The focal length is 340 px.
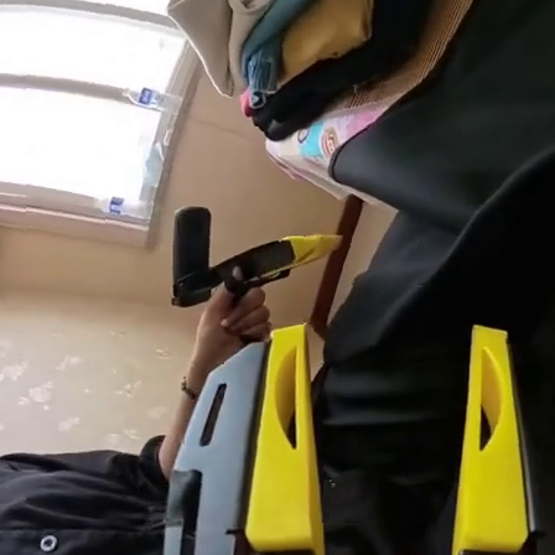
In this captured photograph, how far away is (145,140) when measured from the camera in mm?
1435

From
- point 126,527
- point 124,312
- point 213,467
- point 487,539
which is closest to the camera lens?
point 487,539

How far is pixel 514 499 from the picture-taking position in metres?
0.048

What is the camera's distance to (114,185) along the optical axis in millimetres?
1457

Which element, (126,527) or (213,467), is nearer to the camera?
(213,467)

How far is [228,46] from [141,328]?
3.376ft

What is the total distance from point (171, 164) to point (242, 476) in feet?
4.873

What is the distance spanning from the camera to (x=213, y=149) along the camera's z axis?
4.622 ft

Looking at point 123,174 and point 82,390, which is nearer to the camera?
point 82,390

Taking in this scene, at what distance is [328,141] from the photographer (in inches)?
25.00

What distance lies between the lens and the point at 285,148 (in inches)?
34.09

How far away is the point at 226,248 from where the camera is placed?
1520mm

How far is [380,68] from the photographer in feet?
1.524

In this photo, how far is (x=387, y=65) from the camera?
1.482 feet

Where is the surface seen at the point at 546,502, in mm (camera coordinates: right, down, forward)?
(52, 44, 44)

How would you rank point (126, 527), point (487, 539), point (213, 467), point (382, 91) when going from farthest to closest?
point (382, 91), point (126, 527), point (213, 467), point (487, 539)

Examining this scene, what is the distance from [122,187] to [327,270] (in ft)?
3.227

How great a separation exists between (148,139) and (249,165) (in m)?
0.460

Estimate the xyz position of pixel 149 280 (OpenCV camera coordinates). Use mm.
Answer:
(-550, 0, 1477)

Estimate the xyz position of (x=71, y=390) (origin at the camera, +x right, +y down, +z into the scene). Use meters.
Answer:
(-0.566, 0.266, 0.834)

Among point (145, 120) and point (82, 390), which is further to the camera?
point (145, 120)

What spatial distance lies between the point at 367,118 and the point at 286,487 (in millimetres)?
550

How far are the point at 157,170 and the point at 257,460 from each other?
5.006 feet
